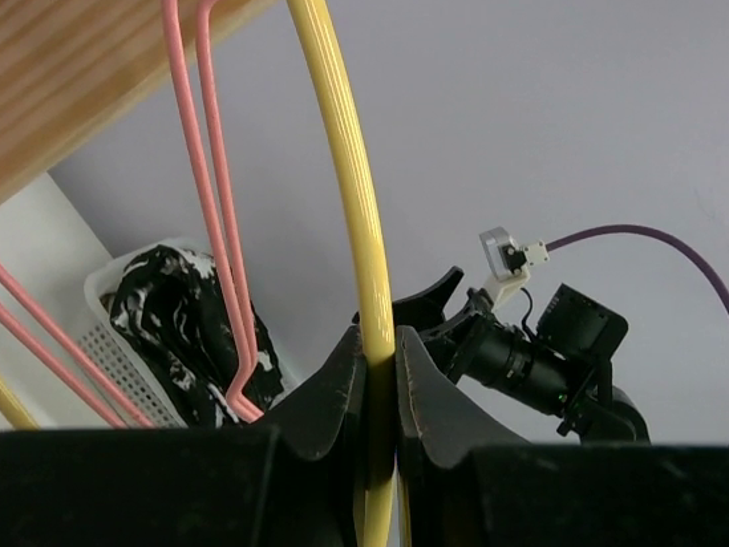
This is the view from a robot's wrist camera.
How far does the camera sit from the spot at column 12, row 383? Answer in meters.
Around 0.543 m.
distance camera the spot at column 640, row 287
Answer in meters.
Around 0.709 m.
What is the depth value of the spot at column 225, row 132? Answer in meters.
Around 0.748 m.
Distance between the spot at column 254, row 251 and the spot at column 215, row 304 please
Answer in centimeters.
Around 19.2 cm.
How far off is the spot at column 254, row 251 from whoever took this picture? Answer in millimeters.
Around 791 mm.
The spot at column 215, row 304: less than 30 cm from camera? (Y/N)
N.
